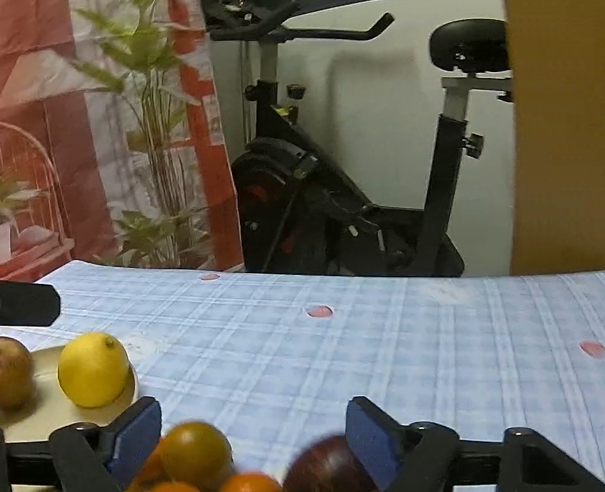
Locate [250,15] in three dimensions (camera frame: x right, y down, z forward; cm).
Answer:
(-13.9, -71.8, 122.6)

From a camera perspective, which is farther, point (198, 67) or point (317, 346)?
point (198, 67)

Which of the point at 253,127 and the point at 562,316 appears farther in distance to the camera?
the point at 253,127

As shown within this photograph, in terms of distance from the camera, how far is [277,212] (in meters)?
1.31

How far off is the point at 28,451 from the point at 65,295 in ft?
1.75

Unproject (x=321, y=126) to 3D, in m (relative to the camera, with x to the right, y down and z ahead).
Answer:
(0.072, -0.412, 1.487)

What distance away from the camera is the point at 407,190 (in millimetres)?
1341

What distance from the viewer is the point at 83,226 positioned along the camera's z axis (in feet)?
3.18

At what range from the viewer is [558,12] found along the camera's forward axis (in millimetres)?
413

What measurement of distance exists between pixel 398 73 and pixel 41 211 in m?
1.04

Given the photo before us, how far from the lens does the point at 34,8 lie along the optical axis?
767mm

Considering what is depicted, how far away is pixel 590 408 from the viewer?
247 millimetres

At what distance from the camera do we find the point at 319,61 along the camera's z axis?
4.583 ft

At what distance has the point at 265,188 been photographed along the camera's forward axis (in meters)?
1.32

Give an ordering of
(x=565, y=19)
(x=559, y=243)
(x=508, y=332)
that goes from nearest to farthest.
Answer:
1. (x=508, y=332)
2. (x=565, y=19)
3. (x=559, y=243)

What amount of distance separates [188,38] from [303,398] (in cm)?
108.2

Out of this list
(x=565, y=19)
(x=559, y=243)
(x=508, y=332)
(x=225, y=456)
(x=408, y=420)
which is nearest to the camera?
(x=225, y=456)

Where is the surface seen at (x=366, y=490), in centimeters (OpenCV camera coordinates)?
(3.0, 10.2, 16.4)

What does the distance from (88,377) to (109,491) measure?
0.847 feet

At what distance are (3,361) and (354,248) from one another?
101.9 cm

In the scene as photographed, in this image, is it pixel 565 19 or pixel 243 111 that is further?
pixel 243 111

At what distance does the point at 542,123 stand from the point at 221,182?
36.56 inches

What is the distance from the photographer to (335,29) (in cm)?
128.6
